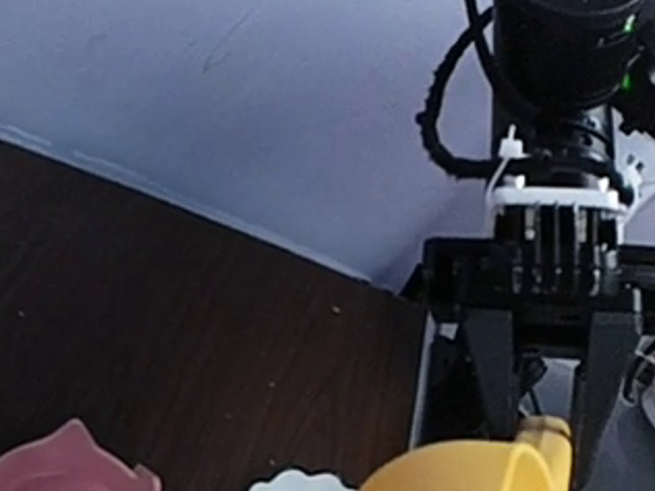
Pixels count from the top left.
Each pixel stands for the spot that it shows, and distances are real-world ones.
Q: how far away is pixel x=19, y=489 from pixel x=19, y=402
A: 10.4 cm
Q: Less than 10 cm from the camera: is that where pixel x=587, y=417 is?
A: no
Q: Which would the camera see as farther away: pixel x=542, y=32 or pixel x=23, y=150?
A: pixel x=23, y=150
Q: I want to know how far pixel x=19, y=489 is from the camera.
A: 43.8 cm
Q: Find the distance between pixel x=73, y=376 and the camera.
A: 56.9 cm
